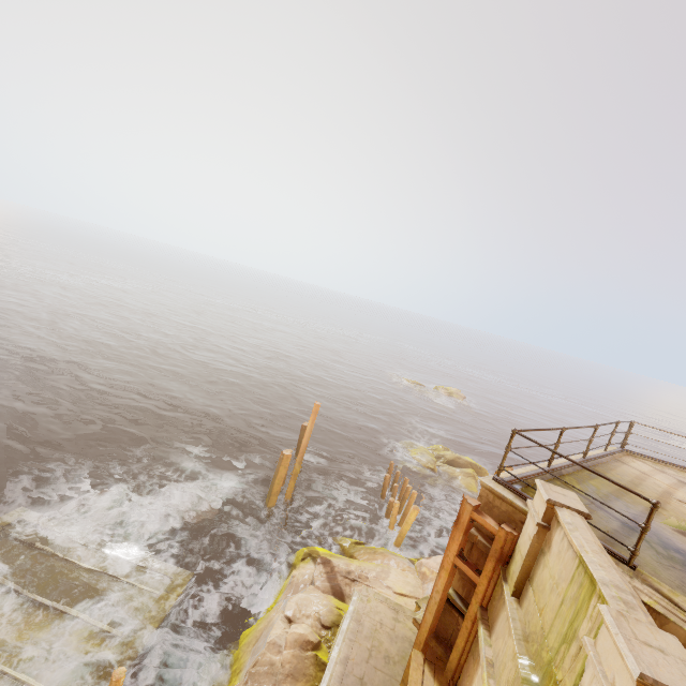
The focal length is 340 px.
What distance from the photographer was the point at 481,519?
225 inches

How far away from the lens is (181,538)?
1365 cm

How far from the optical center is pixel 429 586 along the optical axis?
12.0 metres

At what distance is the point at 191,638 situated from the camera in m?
10.6

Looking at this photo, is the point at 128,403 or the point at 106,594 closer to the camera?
the point at 106,594

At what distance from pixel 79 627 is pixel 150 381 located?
2174 cm

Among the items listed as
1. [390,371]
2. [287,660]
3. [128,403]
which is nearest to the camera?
[287,660]

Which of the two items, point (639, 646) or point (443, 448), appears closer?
point (639, 646)

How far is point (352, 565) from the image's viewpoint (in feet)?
42.1

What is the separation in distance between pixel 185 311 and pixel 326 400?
40.7 m

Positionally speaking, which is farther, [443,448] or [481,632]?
[443,448]

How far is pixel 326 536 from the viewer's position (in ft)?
53.9

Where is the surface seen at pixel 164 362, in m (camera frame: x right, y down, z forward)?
(-17.56, 1.95, 33.75)

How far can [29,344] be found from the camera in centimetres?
2923

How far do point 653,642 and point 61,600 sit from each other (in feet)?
45.0

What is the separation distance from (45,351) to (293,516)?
87.2 ft

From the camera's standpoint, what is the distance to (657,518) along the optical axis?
654 centimetres

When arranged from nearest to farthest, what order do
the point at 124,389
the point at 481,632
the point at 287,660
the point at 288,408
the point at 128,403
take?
the point at 481,632 < the point at 287,660 < the point at 128,403 < the point at 124,389 < the point at 288,408

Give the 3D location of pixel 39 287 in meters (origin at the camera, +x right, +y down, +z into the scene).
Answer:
(-44.74, -8.13, 50.50)

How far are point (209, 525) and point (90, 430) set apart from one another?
10639 millimetres

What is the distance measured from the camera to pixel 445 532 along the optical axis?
19.3m

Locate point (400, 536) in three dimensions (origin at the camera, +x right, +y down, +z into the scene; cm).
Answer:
(254, 857, 1520)

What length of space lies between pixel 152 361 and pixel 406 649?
32504mm
